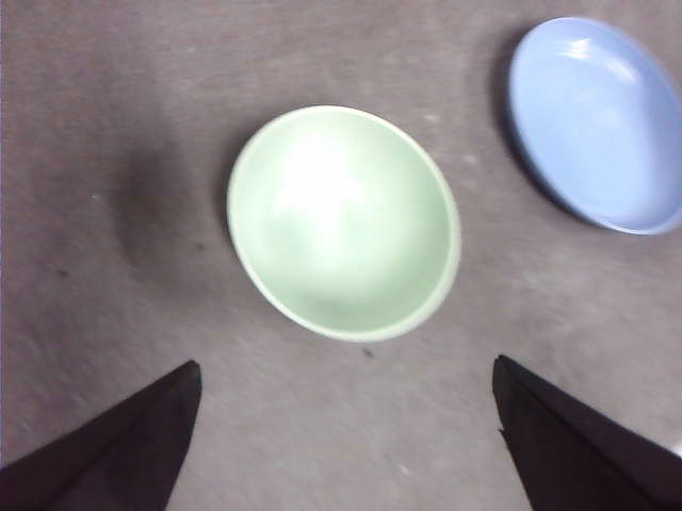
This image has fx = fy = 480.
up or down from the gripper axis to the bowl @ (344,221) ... down
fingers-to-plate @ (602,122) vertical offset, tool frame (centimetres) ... 3.0 up
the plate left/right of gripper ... right
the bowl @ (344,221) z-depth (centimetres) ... 32.5
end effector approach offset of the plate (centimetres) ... 34.8
